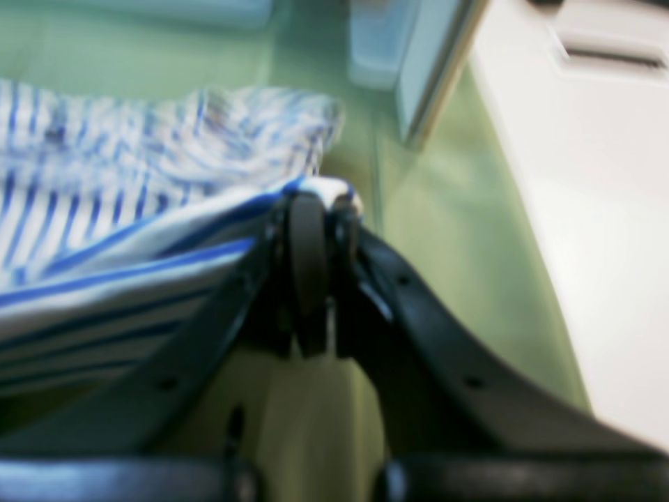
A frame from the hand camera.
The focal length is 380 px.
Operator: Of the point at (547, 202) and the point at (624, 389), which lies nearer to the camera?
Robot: point at (624, 389)
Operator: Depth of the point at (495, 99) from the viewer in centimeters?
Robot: 48
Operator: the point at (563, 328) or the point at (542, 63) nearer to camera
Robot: point at (563, 328)
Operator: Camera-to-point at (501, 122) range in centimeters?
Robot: 45
